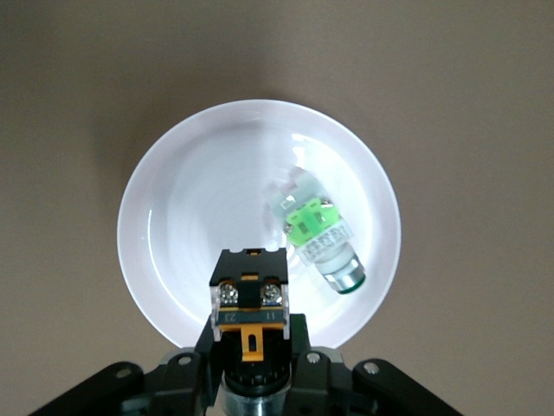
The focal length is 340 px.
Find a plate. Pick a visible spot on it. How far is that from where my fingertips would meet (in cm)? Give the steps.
Where the fingertips would meet: at (256, 331), depth: about 16.4 cm
Plate: at (193, 204), depth: about 22.5 cm
Ahead = object depth - fingertip depth = 22.5 - 16.4 = 6.1 cm
Right of the fingertips: about -4.7 cm
Down from the fingertips: about -6.3 cm
Distance = sqrt(ahead^2 + right^2 + down^2) = sqrt(6.1^2 + (-4.7)^2 + (-6.3)^2) = 9.9 cm
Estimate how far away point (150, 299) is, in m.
0.227
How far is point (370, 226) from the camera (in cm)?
23.1
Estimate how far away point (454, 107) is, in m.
0.224
